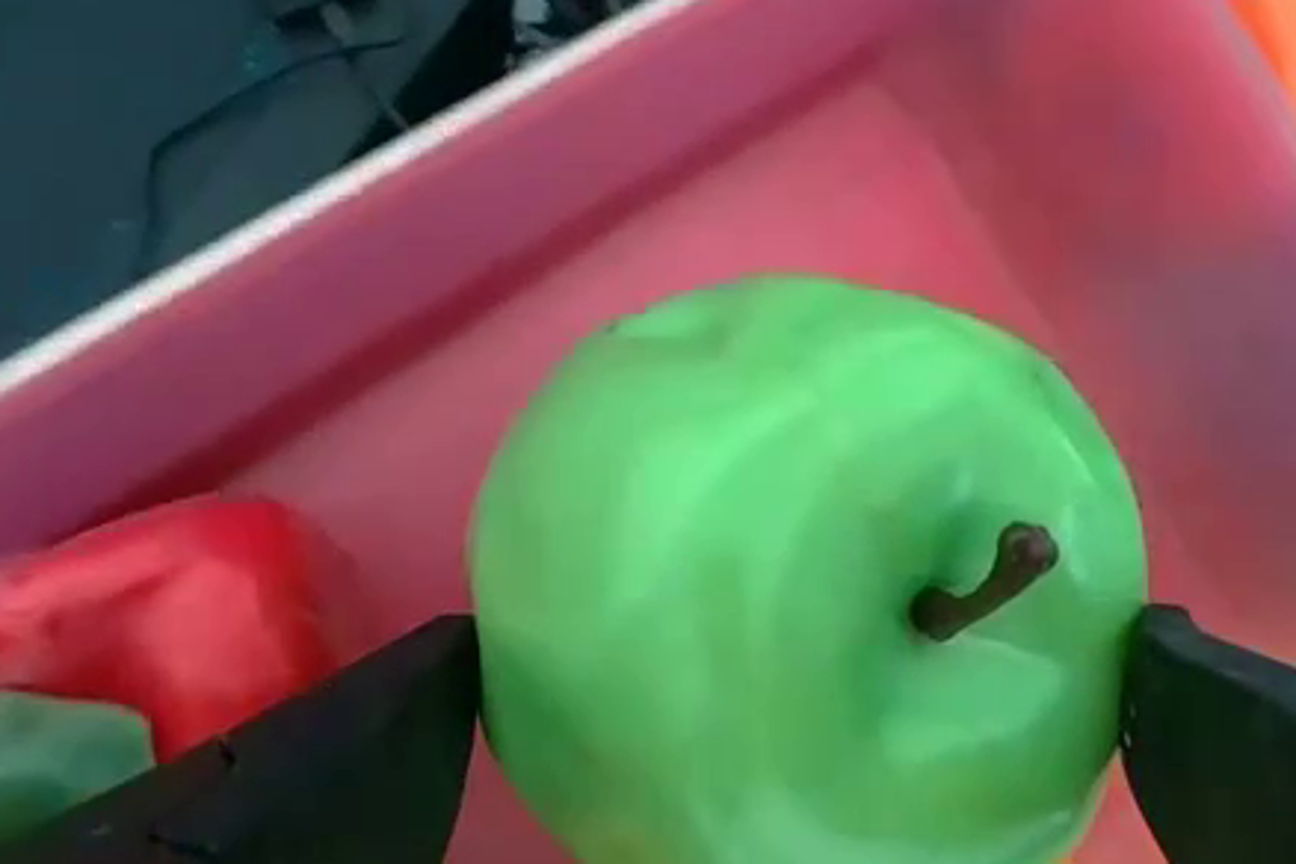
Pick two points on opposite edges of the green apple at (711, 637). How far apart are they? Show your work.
Real size ≈ 6.4 cm
Opposite edges: (480, 637), (1125, 637)
Size in pixels = 1125 - 480 = 645 px
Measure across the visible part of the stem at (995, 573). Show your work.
Real size ≈ 1.4 cm
Opposite edges: (917, 632), (1050, 532)
Size in pixels = √((1050 - 917)² + (632 - 532)²) = 166 px
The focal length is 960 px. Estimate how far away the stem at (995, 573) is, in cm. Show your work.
Distance from the camera = focal length × real size / size in pixels = 960 × 1.4 / 166 = 8.1 cm
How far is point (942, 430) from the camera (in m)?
0.085
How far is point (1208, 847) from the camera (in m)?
0.087
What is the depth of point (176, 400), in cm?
11.9
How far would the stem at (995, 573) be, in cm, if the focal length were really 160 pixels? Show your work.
Distance from the camera = focal length × real size / size in pixels = 160 × 1.4 / 166 = 1.3 cm
